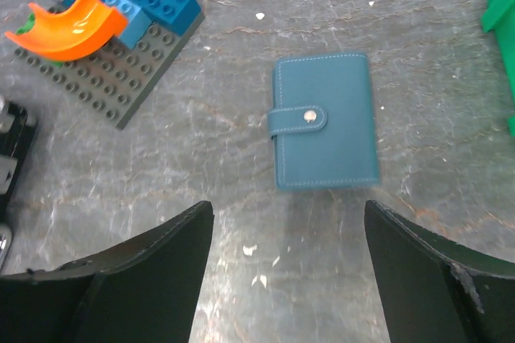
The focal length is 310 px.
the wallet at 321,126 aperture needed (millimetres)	78
